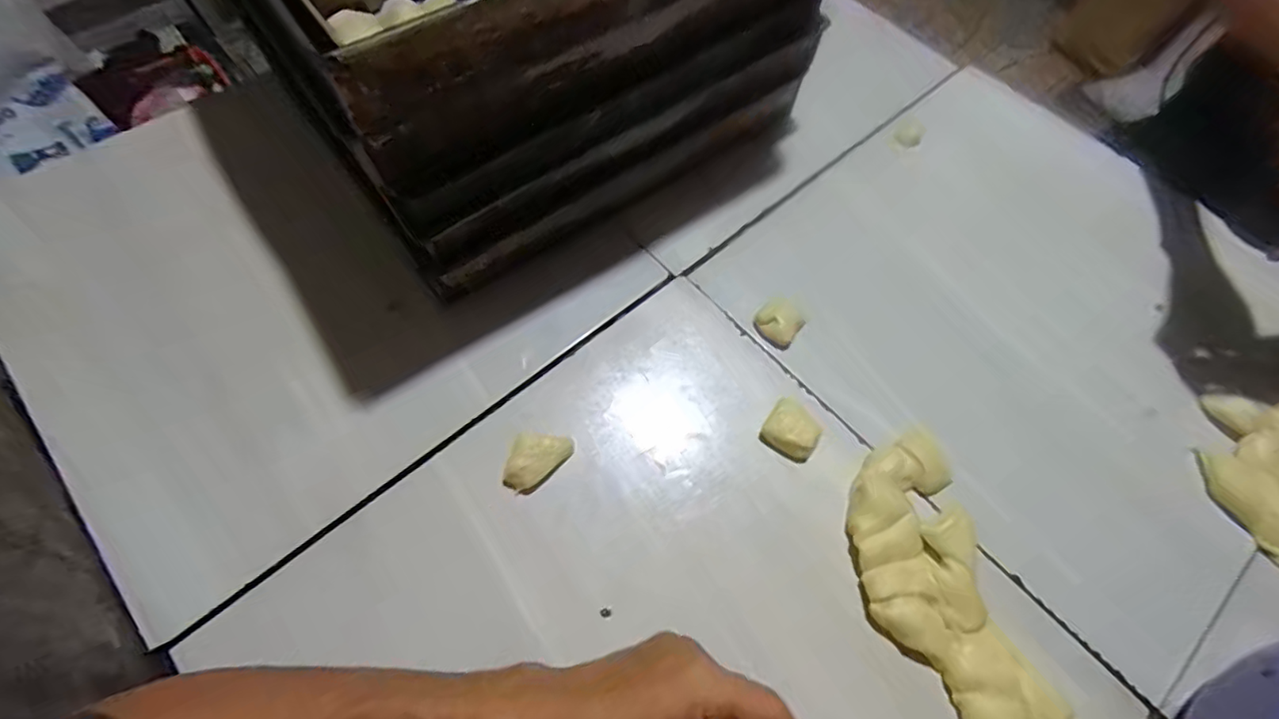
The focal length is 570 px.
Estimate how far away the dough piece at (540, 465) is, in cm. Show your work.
Edge pixels: (508, 488), (563, 436)
Physical size ≈ 6.2 cm
Size in pixels = √((563 - 508)² + (488 - 436)²) = 76 px
Distance = focal length × physical size / size in pixels = 570 × 6.2 / 76 = 46.5 cm
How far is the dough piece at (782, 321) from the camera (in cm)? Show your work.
Edge pixels: (757, 310), (792, 342)
Physical size ≈ 4.4 cm
Size in pixels = √((792 - 757)² + (342 - 310)²) = 47 px
Distance = focal length × physical size / size in pixels = 570 × 4.4 / 47 = 53.4 cm
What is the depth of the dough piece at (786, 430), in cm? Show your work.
Edge pixels: (767, 415), (816, 447)
Physical size ≈ 4.9 cm
Size in pixels = √((816 - 767)² + (447 - 415)²) = 59 px
Distance = focal length × physical size / size in pixels = 570 × 4.9 / 59 = 47.3 cm
